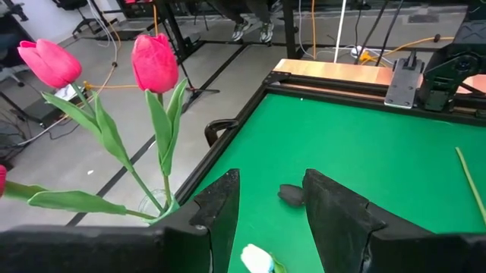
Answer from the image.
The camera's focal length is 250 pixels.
<question>If the two vertical halves of the frame changed places, would the green leaf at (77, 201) be found to the left of the centre line?</question>
<answer>no</answer>
<question>Moving the green leaf away from the photo's centre by pushing: which side is the pusher on, left or right?</question>
<answer>right</answer>
